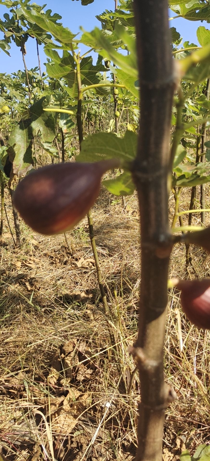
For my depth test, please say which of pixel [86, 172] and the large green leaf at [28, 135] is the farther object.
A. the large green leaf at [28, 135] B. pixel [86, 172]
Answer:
A
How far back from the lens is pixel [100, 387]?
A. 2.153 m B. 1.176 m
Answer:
B
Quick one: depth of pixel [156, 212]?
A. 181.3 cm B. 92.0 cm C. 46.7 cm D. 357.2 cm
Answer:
C
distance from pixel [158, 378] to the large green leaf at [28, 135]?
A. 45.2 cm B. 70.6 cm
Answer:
B
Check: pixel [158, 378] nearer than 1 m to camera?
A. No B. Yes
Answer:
B
